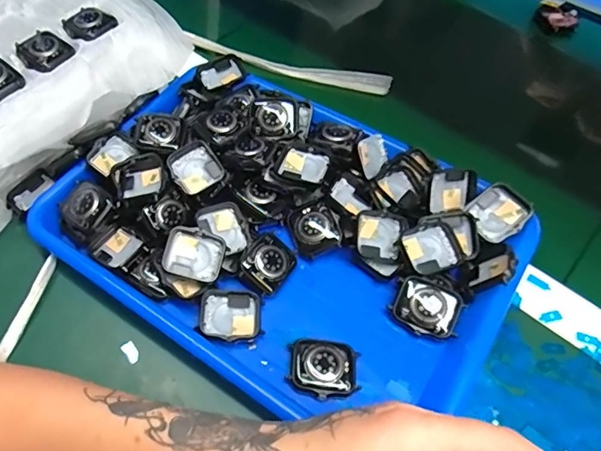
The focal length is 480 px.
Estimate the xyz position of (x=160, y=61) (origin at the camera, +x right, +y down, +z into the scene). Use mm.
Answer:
(-130, -151, 428)

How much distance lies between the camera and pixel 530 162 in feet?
3.58

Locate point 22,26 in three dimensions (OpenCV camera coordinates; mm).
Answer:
(-251, -181, 401)

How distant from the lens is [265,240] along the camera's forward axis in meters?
0.36

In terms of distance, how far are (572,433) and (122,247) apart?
1.092 ft

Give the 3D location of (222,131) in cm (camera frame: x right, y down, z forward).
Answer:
(-6.6, -7.8, 39.2)

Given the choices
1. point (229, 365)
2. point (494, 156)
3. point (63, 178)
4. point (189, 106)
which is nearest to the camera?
point (229, 365)

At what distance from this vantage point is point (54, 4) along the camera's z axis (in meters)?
0.42

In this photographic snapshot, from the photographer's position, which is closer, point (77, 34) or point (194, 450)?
point (194, 450)

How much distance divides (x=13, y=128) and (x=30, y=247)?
10.0cm

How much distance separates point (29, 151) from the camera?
0.35 metres

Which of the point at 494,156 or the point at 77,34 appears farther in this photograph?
the point at 494,156

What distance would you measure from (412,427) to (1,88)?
368 mm

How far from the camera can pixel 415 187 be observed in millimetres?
413

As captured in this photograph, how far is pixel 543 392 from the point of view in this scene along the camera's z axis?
351mm

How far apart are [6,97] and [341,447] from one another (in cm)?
34.1

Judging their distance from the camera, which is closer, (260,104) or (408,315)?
(408,315)

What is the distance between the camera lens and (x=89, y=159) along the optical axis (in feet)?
1.23

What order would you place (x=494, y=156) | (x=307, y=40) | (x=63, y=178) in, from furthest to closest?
(x=307, y=40)
(x=494, y=156)
(x=63, y=178)

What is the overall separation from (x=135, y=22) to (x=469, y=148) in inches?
35.23

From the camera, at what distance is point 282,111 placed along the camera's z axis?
0.41 m

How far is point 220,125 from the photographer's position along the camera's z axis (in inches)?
15.42

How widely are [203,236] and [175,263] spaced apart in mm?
29
